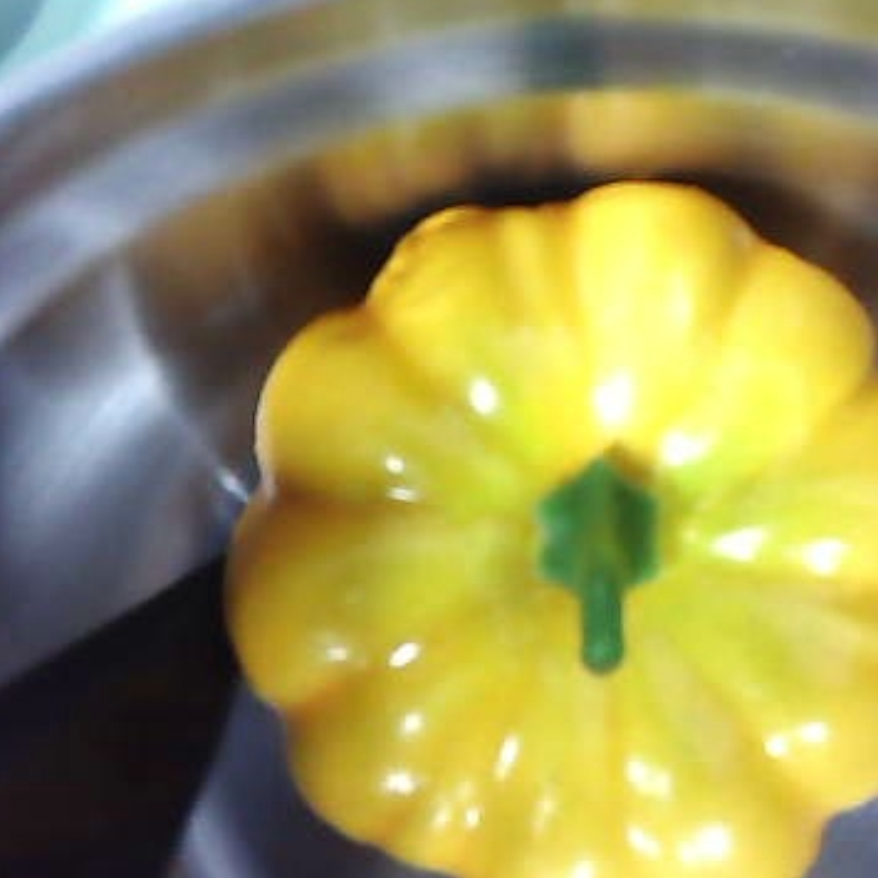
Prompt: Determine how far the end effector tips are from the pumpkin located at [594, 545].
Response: Approx. 28 millimetres.

